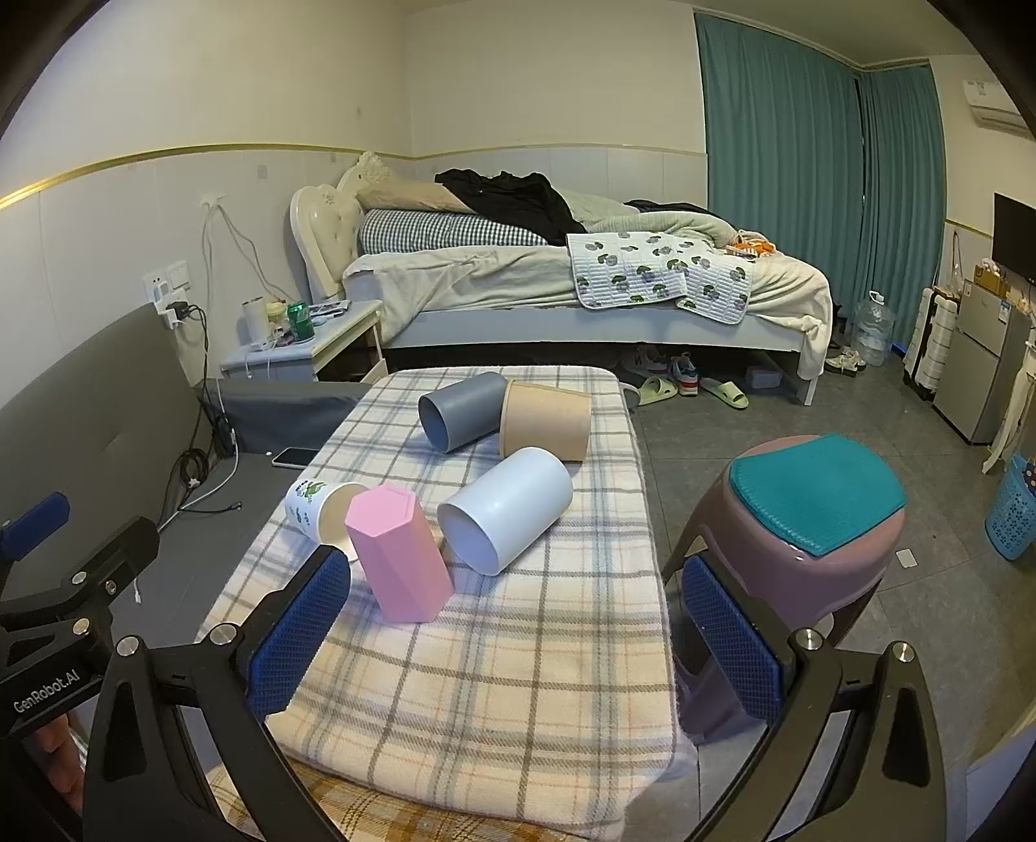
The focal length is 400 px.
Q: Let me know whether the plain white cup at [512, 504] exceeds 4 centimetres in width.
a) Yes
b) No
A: a
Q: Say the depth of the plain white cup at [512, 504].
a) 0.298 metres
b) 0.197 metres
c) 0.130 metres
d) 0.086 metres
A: a
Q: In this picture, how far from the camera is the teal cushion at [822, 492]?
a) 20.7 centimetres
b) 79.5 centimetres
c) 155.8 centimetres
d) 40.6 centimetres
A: d
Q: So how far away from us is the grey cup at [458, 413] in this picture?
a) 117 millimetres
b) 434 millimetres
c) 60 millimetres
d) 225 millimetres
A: b
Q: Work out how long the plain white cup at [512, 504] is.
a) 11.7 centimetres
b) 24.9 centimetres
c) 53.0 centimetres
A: a
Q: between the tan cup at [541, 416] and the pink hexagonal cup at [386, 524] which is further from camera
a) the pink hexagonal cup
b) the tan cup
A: b
